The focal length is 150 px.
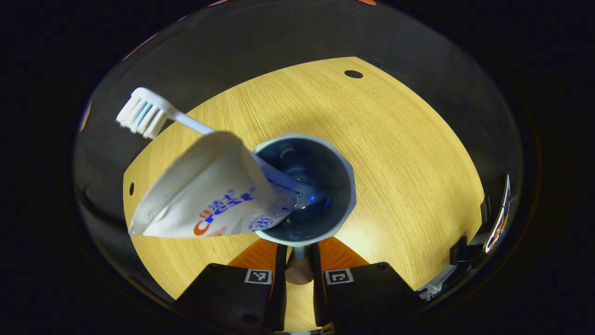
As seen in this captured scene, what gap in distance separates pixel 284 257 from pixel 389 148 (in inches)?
10.24

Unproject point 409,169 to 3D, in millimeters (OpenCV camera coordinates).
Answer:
(202, -2, 214)

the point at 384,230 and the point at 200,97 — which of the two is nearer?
the point at 384,230

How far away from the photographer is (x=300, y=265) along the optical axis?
0.083m

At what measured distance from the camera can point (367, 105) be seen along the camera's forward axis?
0.277 metres

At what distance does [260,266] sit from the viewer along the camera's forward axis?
0.070 meters

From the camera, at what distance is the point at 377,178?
22.3cm

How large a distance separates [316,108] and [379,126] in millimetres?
139

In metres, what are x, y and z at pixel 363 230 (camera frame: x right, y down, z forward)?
(0.103, 0.107, 0.198)

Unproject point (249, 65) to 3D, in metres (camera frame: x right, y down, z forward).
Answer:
(-0.122, -0.301, 0.273)

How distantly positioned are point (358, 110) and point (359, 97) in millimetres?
50

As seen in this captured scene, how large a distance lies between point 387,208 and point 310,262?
181 millimetres

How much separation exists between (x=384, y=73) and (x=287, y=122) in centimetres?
40.0

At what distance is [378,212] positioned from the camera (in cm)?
20.4

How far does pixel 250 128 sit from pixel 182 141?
0.730 feet

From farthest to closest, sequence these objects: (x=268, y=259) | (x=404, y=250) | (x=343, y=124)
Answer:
(x=343, y=124)
(x=404, y=250)
(x=268, y=259)

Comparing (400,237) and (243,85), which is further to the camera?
(243,85)

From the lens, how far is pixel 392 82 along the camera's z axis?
1.005 ft

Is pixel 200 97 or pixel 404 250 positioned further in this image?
pixel 200 97

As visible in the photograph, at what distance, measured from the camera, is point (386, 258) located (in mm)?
173

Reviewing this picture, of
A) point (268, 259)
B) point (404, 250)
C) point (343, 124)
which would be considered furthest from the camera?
point (343, 124)

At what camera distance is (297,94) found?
314 mm

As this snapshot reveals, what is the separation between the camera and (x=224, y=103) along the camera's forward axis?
0.329 metres
